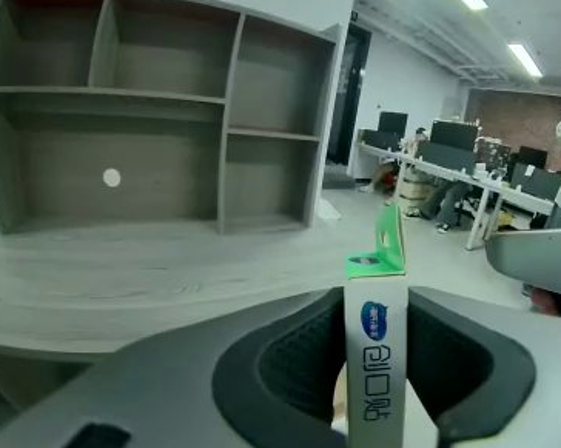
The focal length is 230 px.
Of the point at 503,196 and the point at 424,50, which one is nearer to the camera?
the point at 503,196

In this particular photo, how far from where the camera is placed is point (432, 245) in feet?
6.577

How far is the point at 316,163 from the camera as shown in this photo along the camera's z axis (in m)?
0.647

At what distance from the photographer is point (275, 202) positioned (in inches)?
30.60

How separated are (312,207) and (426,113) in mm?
4288

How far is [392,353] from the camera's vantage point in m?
0.083

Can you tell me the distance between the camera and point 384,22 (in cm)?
234.8

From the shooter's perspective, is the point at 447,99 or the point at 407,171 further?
the point at 447,99

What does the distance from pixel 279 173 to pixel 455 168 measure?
2.147 m

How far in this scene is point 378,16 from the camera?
228.7cm

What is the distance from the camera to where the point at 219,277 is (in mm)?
496

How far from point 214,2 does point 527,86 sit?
212.67 inches

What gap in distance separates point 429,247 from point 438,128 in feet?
4.498

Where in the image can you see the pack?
(375, 381)

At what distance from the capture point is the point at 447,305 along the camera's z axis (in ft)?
0.235

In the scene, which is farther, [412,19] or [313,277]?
[412,19]

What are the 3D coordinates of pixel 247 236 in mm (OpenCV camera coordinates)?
(-88, 33, 654)

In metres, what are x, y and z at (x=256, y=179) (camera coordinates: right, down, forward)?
(-0.076, -0.135, 0.730)
